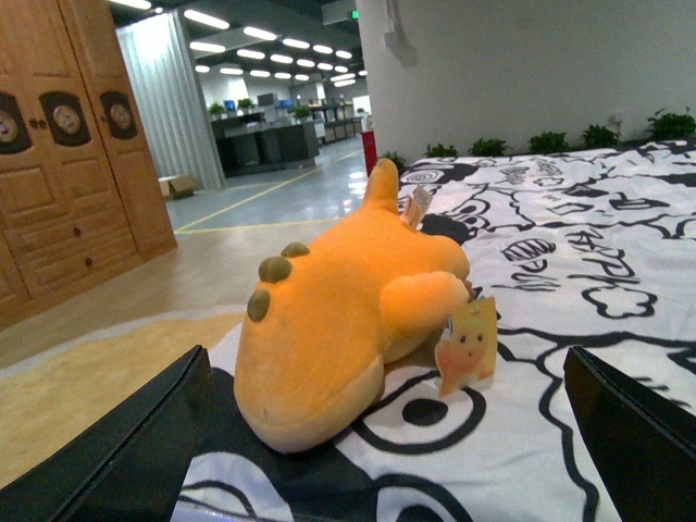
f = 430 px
Depth-wise, of the toy at (337, 315) and point (438, 172), the nearer is the toy at (337, 315).
In camera coordinates, the paper tag at (468, 346) has a depth of twelve inches.
In camera coordinates, point (599, 347) has a depth of thirteen inches.
From the viewpoint of this photo, point (592, 456) is four inches away.
Looking at point (160, 467) and point (272, 365), what sits nearer the lens is point (160, 467).
The z-distance from the camera to point (436, 257) is fourteen inches.
Point (451, 260) lies at roughly fifteen inches from the camera.
distance from the paper tag at (468, 346) to point (160, 467) is roughly ten inches
